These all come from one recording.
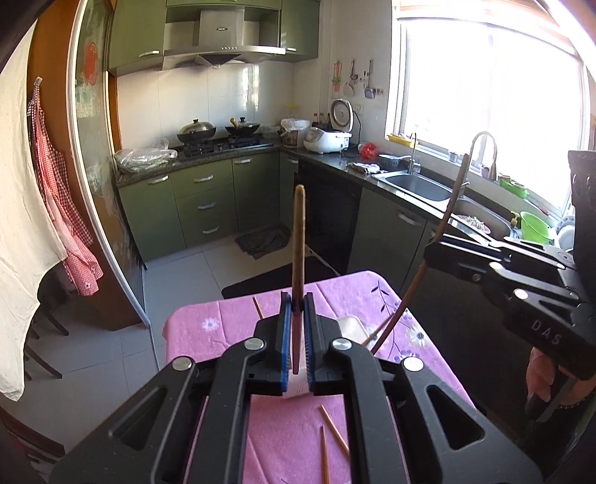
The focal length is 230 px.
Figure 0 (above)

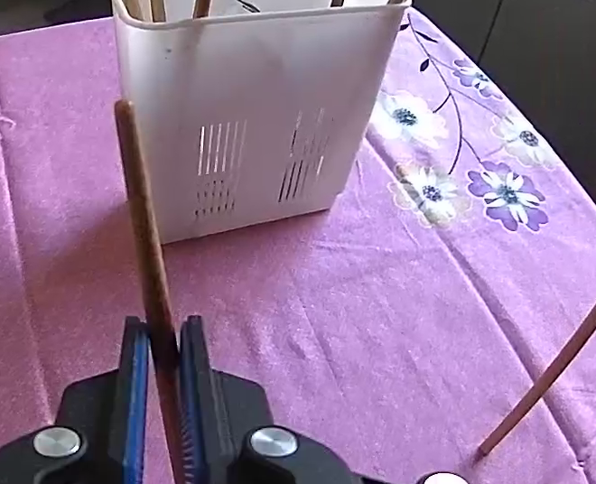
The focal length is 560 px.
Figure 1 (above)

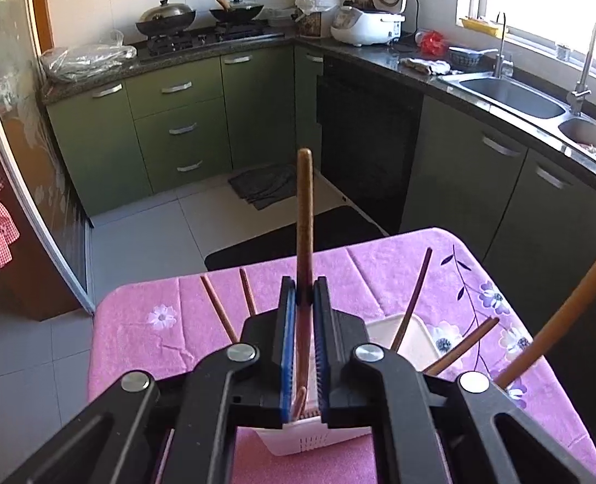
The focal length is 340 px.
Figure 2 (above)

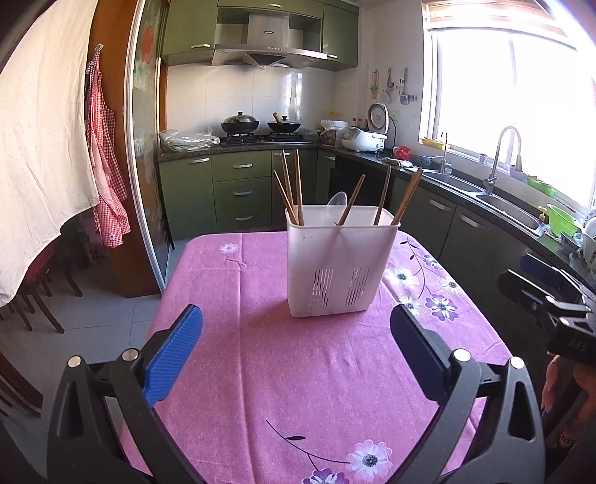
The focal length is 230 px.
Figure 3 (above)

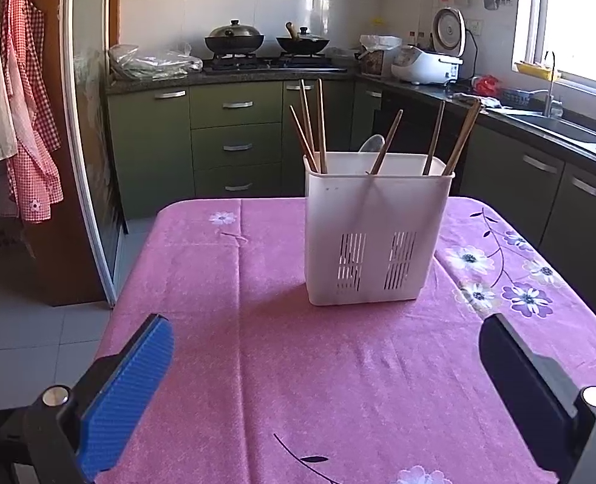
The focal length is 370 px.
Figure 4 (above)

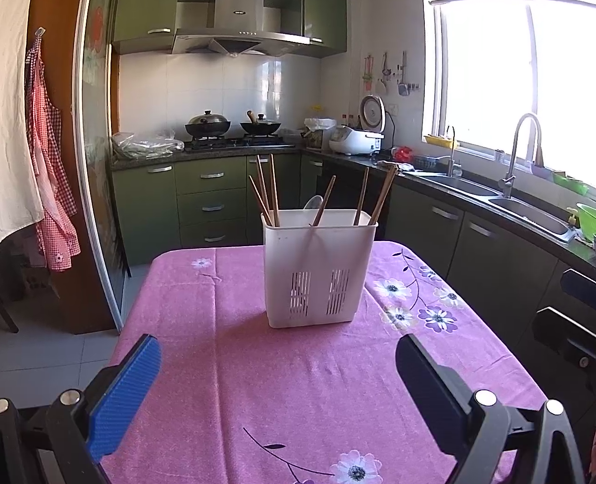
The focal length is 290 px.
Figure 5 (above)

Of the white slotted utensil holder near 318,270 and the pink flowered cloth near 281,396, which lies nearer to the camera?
pink flowered cloth

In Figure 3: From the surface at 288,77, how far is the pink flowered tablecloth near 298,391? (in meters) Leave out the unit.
2.47

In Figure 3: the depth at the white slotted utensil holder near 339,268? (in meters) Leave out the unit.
0.29

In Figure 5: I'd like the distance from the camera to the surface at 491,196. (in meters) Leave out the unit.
1.09

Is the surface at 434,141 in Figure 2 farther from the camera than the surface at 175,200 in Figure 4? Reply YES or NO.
NO

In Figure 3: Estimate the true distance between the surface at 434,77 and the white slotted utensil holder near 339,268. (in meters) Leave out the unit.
1.91

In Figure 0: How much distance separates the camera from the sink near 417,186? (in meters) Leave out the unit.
1.23

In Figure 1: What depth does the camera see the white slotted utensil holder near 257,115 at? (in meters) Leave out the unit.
0.27

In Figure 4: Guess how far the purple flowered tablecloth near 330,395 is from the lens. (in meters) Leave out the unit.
0.31

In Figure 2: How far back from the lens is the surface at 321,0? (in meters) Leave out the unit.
1.31

